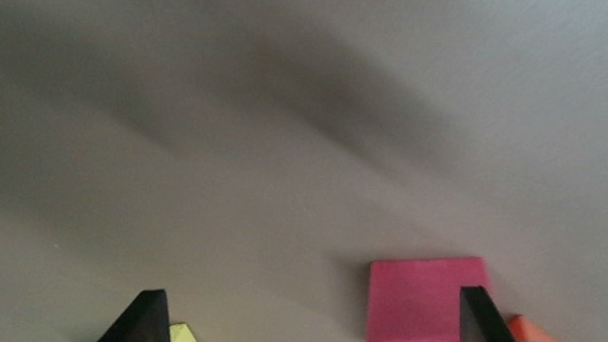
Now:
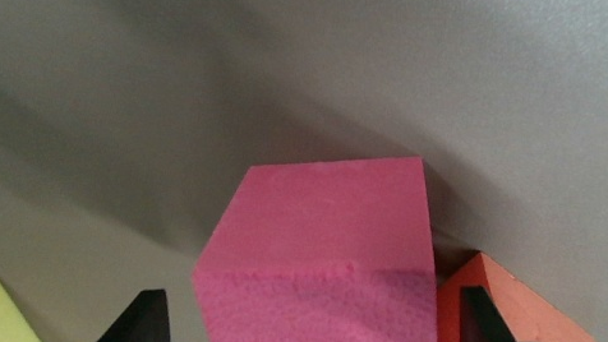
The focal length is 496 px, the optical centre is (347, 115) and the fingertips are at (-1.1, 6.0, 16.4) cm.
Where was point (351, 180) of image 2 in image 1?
[442, 275]
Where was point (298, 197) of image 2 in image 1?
[412, 290]
